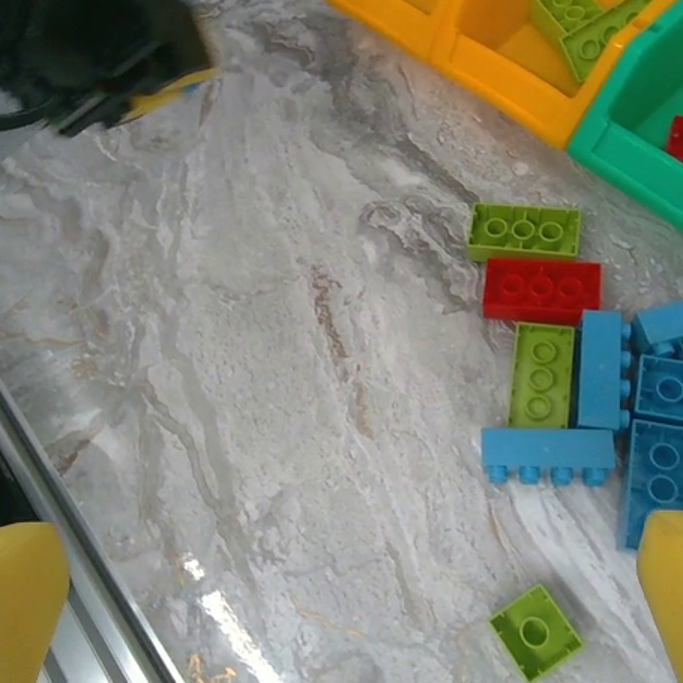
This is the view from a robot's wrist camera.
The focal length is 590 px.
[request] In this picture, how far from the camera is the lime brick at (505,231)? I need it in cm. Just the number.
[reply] 35.4
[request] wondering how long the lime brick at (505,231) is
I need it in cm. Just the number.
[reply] 6.4
